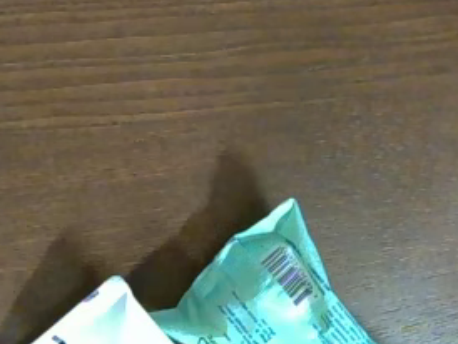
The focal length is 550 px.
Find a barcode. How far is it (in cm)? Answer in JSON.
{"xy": [283, 266], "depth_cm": 22.0}
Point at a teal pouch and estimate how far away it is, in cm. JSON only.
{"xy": [259, 316], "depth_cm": 21.5}
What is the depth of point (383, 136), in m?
0.246
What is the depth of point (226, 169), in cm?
23.8
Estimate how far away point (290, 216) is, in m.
0.224
